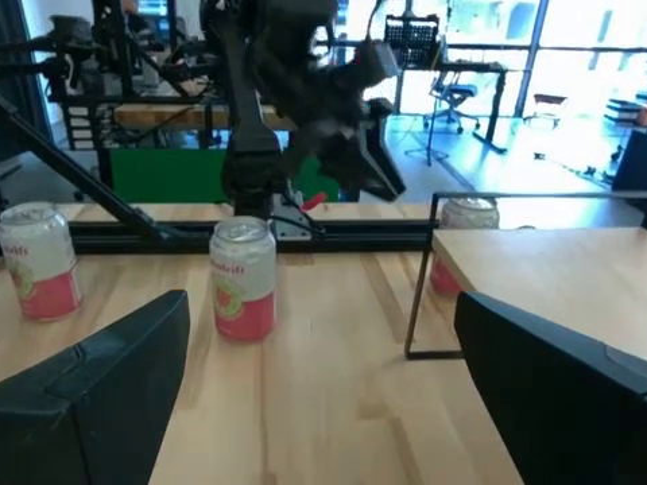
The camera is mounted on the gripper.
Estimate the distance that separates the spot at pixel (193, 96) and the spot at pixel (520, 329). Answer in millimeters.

1677

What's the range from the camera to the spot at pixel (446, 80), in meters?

4.520

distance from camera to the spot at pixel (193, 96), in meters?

1.582

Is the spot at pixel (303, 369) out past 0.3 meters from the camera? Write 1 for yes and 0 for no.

1

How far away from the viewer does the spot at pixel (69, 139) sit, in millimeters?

1632

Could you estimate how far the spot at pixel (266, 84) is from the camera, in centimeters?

41.8

